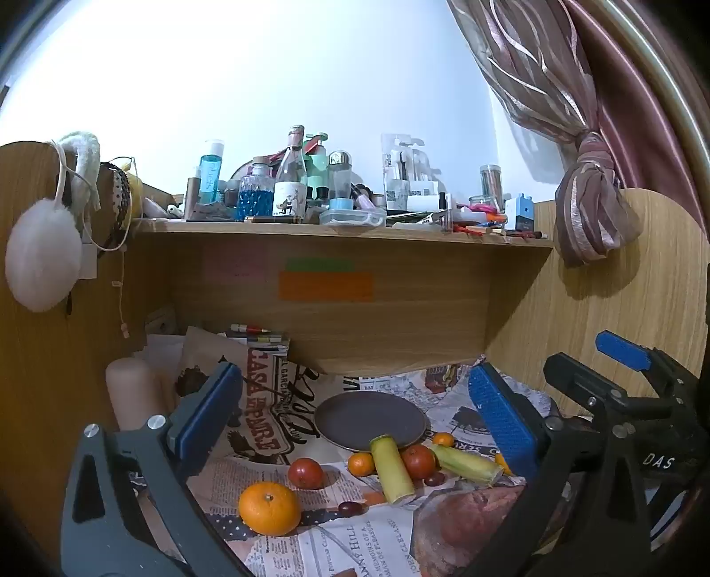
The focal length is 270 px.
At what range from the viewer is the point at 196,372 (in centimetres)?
40.1

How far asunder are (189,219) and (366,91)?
1.716 ft

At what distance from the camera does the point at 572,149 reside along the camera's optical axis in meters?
0.375

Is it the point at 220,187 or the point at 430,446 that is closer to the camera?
the point at 430,446

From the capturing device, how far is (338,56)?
0.531m

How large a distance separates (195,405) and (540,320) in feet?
1.923

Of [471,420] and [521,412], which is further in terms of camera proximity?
[471,420]

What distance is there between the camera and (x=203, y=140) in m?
0.506

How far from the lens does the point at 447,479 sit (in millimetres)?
289

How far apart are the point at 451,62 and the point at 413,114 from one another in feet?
0.920

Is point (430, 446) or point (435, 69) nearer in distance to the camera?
point (430, 446)

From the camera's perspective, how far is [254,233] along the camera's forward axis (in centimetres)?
34.9

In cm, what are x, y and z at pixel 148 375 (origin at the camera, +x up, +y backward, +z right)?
(-12.7, -29.2, -29.7)

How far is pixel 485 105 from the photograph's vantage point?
61.4 cm

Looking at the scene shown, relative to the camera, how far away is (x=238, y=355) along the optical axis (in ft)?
1.441

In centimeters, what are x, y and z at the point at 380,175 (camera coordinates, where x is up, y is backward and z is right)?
(25.4, -59.3, 5.8)

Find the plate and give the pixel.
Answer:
(371, 420)

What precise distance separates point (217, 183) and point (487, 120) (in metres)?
0.731
